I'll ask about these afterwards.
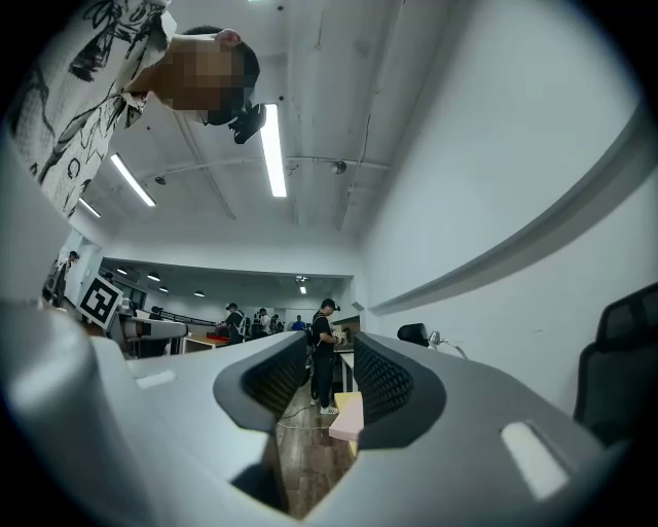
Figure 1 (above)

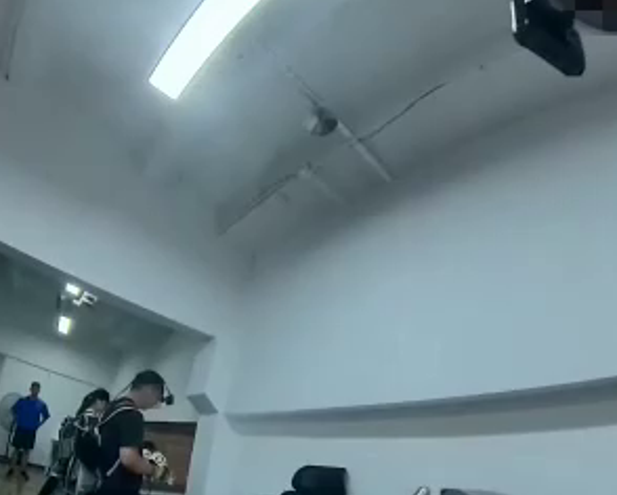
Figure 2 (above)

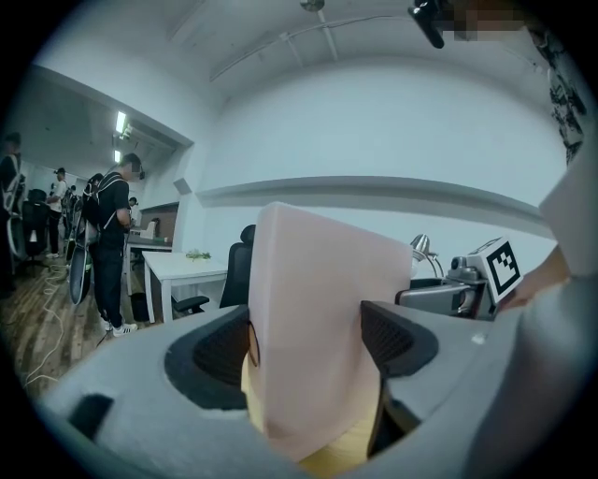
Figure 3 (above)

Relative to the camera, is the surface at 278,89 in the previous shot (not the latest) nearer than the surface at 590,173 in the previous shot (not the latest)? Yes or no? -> No.
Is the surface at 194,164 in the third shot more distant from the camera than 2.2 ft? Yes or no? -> Yes.
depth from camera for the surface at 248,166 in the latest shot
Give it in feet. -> 3.6
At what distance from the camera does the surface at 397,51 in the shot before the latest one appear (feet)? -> 5.9
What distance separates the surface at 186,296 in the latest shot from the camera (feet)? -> 4.5
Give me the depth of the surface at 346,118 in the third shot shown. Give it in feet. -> 2.7
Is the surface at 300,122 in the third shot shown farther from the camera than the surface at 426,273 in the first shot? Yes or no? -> No.
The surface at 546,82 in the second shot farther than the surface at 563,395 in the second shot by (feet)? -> 2.1
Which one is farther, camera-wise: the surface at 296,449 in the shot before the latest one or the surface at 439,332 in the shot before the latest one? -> surface at 296,449 in the shot before the latest one
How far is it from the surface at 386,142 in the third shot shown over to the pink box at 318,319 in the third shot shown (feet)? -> 3.3
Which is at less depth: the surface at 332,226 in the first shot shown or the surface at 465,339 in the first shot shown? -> surface at 465,339 in the first shot shown
